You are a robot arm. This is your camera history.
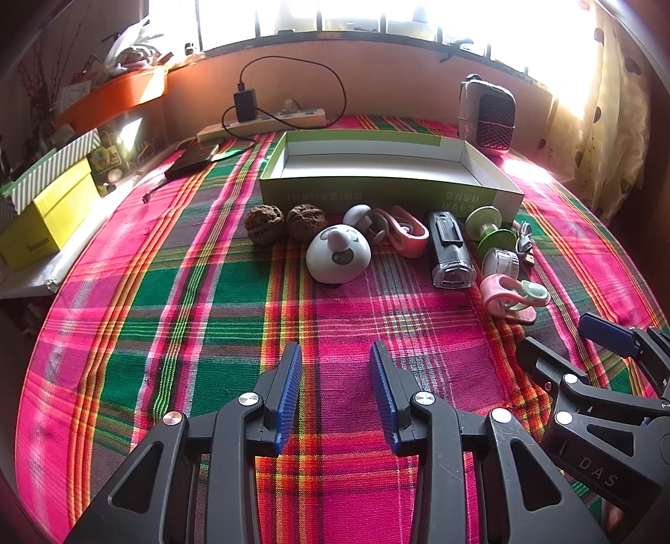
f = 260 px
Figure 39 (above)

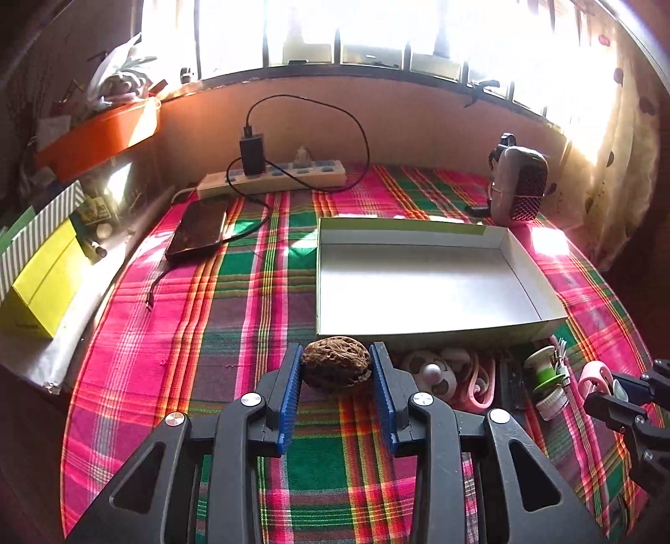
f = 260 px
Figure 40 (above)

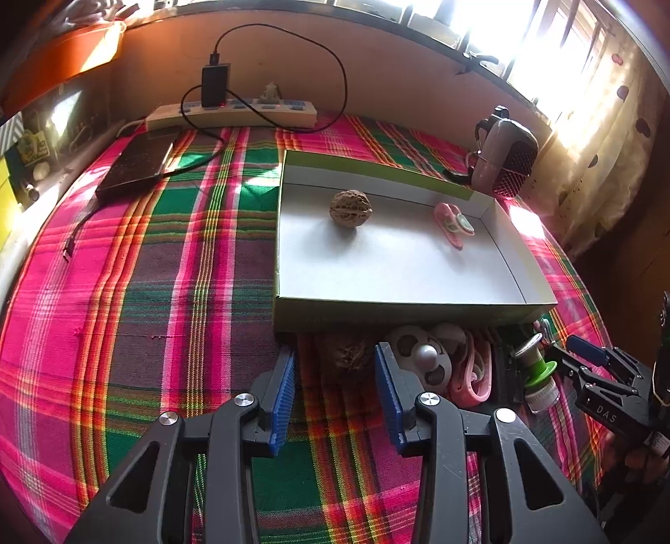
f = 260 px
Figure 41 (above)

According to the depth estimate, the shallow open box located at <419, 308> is 5.2 inches from the camera.
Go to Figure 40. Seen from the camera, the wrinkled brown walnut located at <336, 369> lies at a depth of 4.0 inches.
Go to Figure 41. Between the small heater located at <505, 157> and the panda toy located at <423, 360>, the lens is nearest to the panda toy.
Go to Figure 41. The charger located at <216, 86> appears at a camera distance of 9.9 inches.
